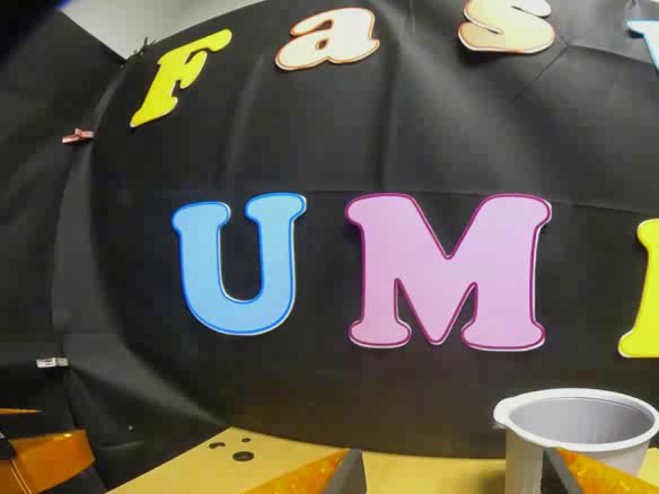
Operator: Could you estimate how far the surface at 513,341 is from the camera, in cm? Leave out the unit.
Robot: 51.4
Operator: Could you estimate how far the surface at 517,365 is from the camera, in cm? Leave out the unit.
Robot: 51.3
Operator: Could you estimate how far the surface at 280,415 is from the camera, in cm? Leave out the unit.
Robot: 66.6
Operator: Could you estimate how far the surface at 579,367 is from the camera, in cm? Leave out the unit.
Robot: 47.1
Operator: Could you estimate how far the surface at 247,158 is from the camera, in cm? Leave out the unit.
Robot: 68.2
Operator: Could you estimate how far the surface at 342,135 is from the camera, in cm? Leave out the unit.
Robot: 62.3
